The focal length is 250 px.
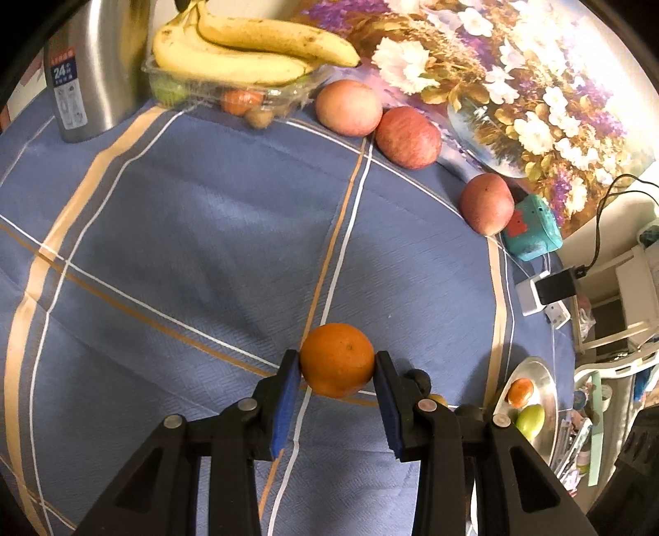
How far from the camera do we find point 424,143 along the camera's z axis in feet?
0.740

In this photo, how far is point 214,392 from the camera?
132 millimetres

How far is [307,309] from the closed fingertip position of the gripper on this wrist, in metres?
0.050

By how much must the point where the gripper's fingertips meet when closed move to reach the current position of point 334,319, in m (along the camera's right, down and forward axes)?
(0.001, -0.014, 0.047)

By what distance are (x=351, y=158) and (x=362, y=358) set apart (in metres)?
0.205

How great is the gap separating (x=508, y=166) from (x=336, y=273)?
1.058 feet

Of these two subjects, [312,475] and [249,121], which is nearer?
[312,475]

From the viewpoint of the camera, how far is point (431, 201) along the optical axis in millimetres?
264

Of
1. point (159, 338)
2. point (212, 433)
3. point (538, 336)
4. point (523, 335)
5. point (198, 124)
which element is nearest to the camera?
point (212, 433)

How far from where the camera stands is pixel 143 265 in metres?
0.133

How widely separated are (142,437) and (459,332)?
271mm

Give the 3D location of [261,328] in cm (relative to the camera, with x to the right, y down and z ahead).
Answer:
(-4.6, 2.5, 15.6)

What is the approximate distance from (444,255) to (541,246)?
0.207 metres

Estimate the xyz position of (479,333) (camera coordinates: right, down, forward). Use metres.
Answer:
(0.153, 0.046, 0.232)

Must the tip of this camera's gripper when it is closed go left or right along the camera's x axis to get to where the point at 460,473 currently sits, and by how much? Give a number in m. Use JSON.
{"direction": "right", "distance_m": 0.032}

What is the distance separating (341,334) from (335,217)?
0.120 meters

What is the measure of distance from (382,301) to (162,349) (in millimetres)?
162

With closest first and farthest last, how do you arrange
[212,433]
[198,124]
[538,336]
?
[212,433] → [198,124] → [538,336]

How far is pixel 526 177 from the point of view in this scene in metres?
0.280

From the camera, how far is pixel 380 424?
167 mm

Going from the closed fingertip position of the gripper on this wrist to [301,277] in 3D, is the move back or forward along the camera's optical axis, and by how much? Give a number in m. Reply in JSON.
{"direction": "forward", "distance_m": 0.046}

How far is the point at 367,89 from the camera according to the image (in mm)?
204

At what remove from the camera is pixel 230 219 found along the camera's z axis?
167 mm

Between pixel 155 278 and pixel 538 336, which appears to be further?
pixel 538 336

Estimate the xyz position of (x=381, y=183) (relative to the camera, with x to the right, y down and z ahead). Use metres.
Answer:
(0.049, -0.108, 0.238)

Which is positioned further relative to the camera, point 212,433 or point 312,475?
point 312,475

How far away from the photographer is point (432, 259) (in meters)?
0.233
